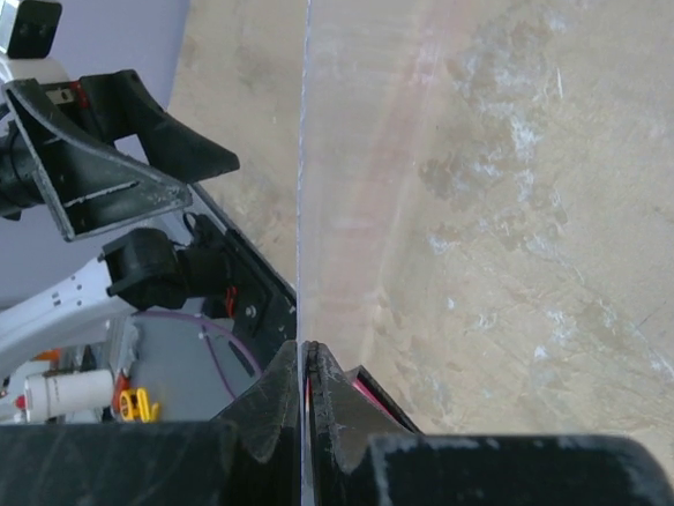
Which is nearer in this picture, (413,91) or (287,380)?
(287,380)

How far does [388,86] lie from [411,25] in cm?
4.9

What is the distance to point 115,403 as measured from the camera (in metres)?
0.987

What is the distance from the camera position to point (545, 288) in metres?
0.334

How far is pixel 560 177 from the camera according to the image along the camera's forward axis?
32.5 centimetres

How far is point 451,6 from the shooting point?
1.252ft

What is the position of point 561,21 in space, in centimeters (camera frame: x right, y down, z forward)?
(14.1, -14.5, 32.2)

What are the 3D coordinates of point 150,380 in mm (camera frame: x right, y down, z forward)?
(-329, 225, 863)

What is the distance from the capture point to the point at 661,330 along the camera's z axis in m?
0.285

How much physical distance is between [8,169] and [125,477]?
15.57 inches

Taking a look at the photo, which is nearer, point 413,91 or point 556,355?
point 556,355

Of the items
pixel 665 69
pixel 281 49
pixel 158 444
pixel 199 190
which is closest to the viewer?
pixel 158 444

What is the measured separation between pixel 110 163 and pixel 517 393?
310 millimetres

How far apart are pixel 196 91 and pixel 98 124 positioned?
361mm

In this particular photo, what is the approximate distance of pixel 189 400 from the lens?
74.9cm

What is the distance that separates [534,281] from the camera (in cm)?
33.9

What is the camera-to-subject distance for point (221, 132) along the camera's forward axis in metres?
0.650
